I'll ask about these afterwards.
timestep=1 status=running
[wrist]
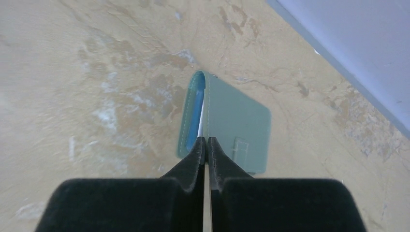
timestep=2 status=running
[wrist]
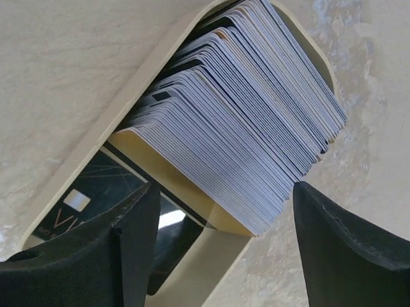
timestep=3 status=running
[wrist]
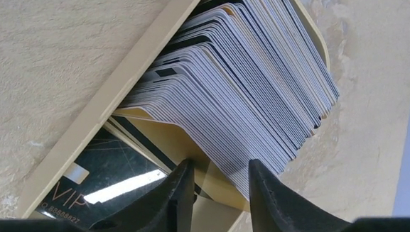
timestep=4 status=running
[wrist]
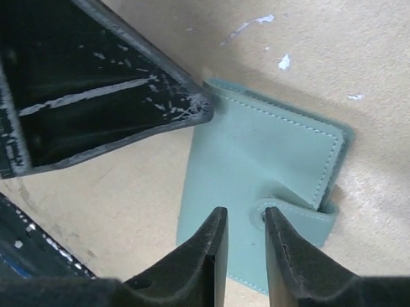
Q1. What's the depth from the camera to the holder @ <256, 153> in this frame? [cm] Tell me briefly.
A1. The depth of the holder @ <256, 153> is 17.9 cm.

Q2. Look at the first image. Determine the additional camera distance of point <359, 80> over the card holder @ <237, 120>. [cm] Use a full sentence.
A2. Taking the card holder @ <237, 120> as the reference, point <359, 80> is farther away by 13.6 cm.

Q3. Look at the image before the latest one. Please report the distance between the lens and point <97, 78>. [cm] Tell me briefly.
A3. Point <97, 78> lies at roughly 16.7 cm from the camera.

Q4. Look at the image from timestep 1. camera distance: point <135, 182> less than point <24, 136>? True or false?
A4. true

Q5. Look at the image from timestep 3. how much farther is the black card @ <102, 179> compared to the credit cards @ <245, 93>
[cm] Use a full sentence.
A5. Relative to the camera, the black card @ <102, 179> is deeper than the credit cards @ <245, 93> by 3.2 cm.

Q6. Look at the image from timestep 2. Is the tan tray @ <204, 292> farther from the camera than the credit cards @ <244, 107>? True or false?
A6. true

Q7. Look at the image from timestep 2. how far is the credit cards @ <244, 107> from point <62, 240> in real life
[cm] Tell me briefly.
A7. Straight-line distance, point <62, 240> to the credit cards @ <244, 107>: 9.8 cm.

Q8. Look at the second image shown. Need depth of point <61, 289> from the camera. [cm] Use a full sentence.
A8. Relative to the camera, point <61, 289> sits at a depth of 6.4 cm.

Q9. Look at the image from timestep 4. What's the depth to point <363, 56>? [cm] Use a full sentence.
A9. From the look of it, point <363, 56> is 15.5 cm from the camera.

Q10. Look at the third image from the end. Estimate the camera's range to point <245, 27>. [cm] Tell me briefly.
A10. Point <245, 27> is at a depth of 15.5 cm.

